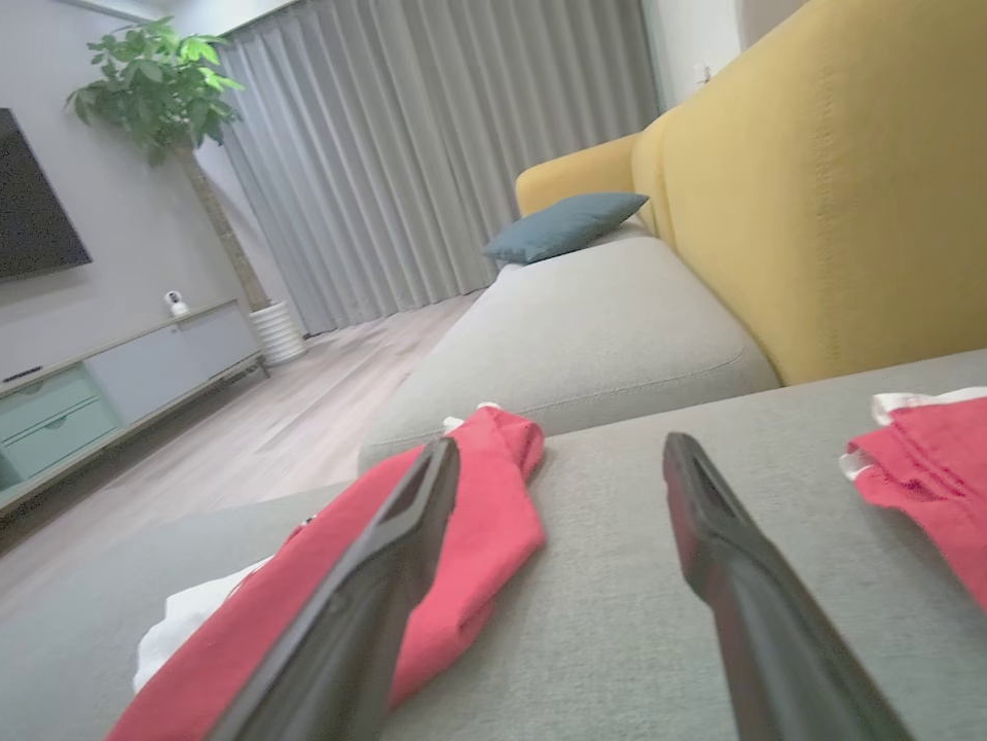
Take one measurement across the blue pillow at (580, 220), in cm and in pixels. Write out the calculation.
Real size ≈ 52.8 cm
Edges: (496, 259), (638, 194)
Size in the image = √((638 − 496)² + (259 − 194)²) = 156 px
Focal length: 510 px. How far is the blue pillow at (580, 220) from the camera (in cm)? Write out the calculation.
Depth = focal length × real size / size in the image = 510 × 52.8 / 156 = 172.6 cm
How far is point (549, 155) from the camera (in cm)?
343.1
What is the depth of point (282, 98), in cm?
340.6
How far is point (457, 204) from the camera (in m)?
3.605
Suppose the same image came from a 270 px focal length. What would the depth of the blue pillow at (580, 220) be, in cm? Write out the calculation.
Depth = focal length × real size / size in the image = 270 × 52.8 / 156 = 91.4 cm
